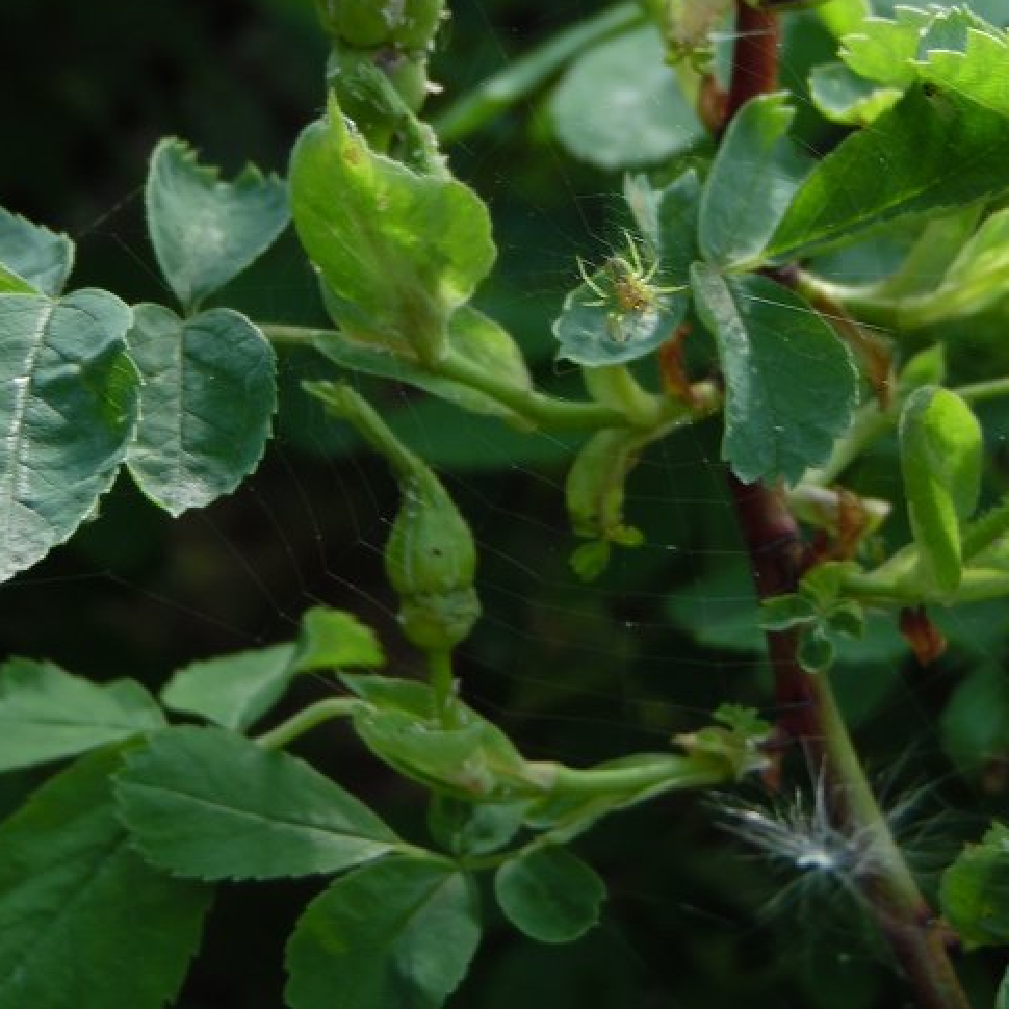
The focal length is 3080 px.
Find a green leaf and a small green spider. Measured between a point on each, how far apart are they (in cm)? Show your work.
Green leaf: pixel (240, 810), depth ≈ 24.0 cm
Small green spider: pixel (625, 286), depth ≈ 22.0 cm
Gap in the image plane ≈ 5.1 cm
Depth gap = 24.0 - 22.0 = 2.0 cm
Distance = √(gap in the image plane² + depth gap²) = √(5.1² + 2.0²) = 5.5 cm
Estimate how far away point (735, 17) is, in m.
0.241
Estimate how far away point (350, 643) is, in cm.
25.3
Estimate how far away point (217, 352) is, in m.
0.218
